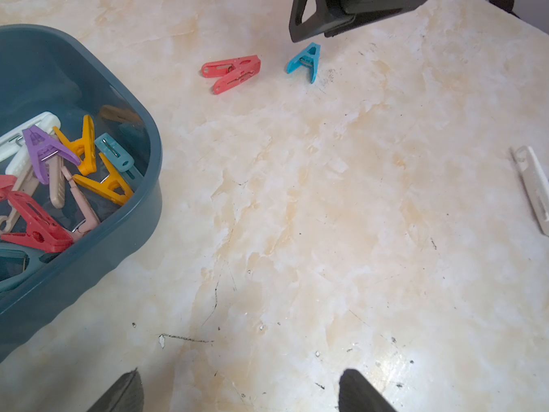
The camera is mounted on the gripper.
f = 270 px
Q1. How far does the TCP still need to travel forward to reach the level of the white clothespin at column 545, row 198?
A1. 15.3 centimetres more.

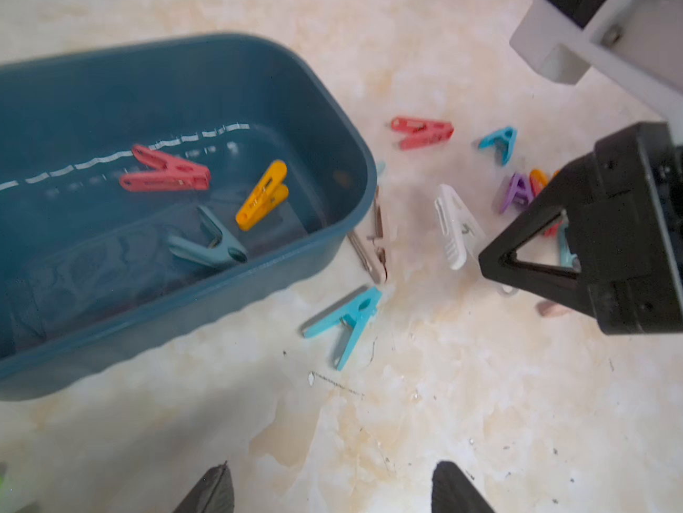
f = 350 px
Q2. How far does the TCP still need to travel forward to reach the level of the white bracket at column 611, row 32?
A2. 10.7 centimetres more.

